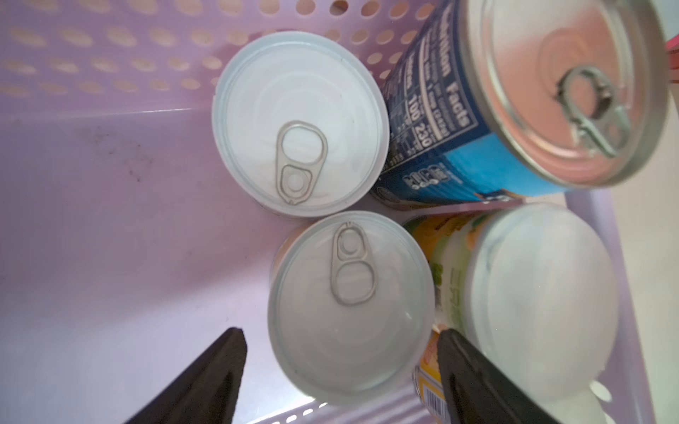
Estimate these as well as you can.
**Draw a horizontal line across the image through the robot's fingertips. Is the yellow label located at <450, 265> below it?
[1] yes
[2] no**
2

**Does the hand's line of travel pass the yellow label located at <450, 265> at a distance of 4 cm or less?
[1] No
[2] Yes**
1

